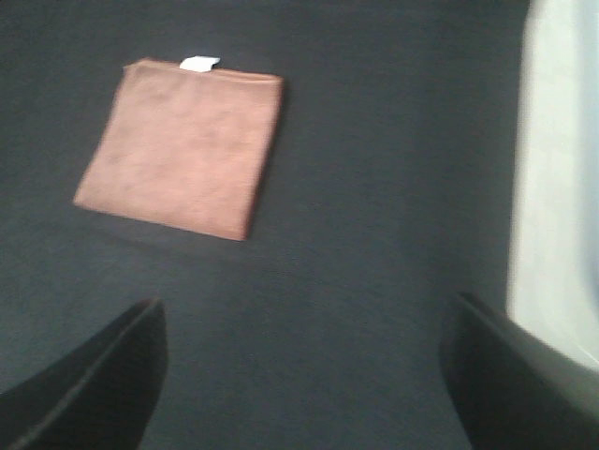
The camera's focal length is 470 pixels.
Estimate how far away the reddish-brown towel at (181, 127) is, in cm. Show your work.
Real span ~ 15.9 cm
Opposite edges: (161, 223), (193, 71)
Span in the image = sqrt((193 - 161)**2 + (223 - 71)**2) = 155 px
Distance = focal length * real span / span in the image = 470 * 15.9 / 155 = 48.2 cm
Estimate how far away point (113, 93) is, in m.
0.51
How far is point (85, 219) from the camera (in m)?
0.47
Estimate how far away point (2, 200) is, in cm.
49.3
